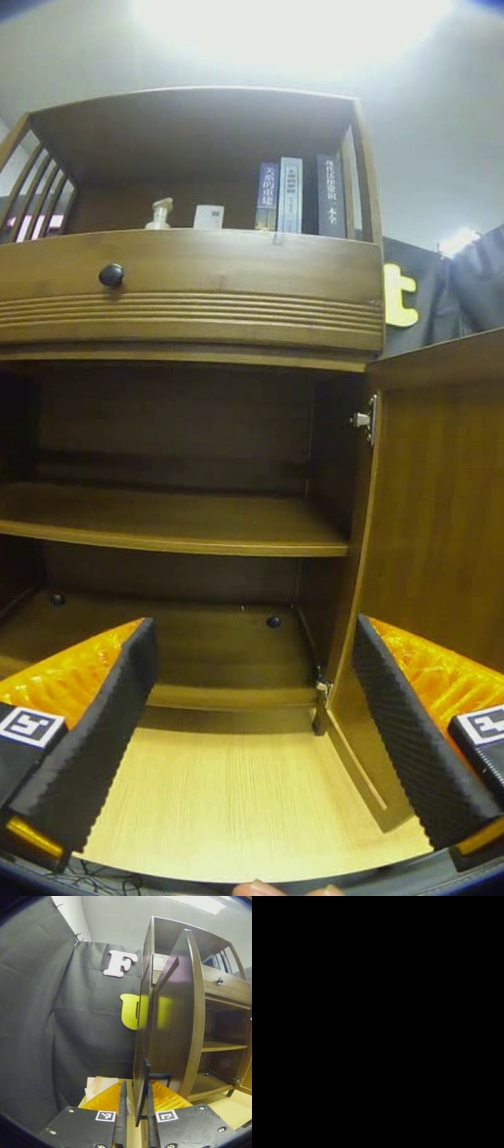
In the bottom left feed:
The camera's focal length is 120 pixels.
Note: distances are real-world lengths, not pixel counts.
distance from pixel (75, 947) to pixel (121, 1077) is roughly 55.3 inches
distance from pixel (217, 949) to pixel (102, 1014) is roughly 43.1 inches
distance from pixel (52, 947) to pixel (216, 1090) is roughly 58.7 inches
Measured from the camera, pixel (217, 949) is 22.3 inches away.
Pixel (163, 1108) and pixel (52, 947) differ in depth, and the closer of them is pixel (163, 1108).
From the viewpoint of this photo, pixel (102, 1014) is 35.0 inches away.
The depth at pixel (75, 947) is 35.7 inches.
